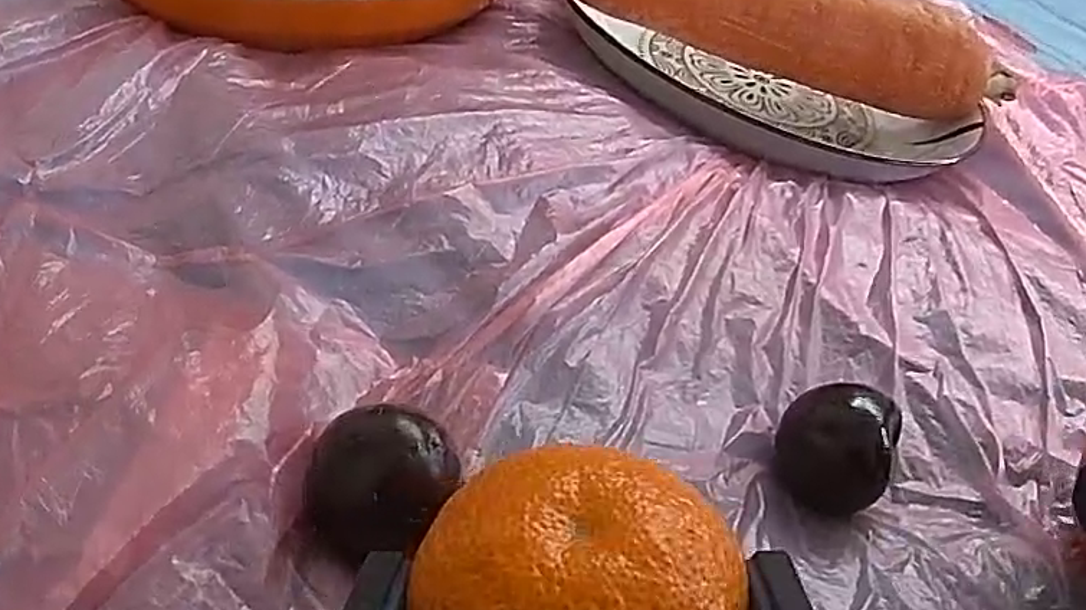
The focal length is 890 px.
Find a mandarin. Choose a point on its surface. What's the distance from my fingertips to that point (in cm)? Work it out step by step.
Where the fingertips would meet: at (567, 579), depth ≈ 13.1 cm
Mandarin: at (577, 609), depth ≈ 9.7 cm
Ahead = object depth − fingertip depth = 9.7 − 13.1 = -3.4 cm
Right of the fingertips ≈ 0.1 cm
Down from the fingertips ≈ -0.5 cm
Total distance = √(ahead² + right² + down²) = √((-3.4)² + 0.1² + (-0.5)²) = 3.4 cm
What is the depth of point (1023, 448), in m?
0.206
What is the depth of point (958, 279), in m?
0.254
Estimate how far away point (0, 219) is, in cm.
17.2
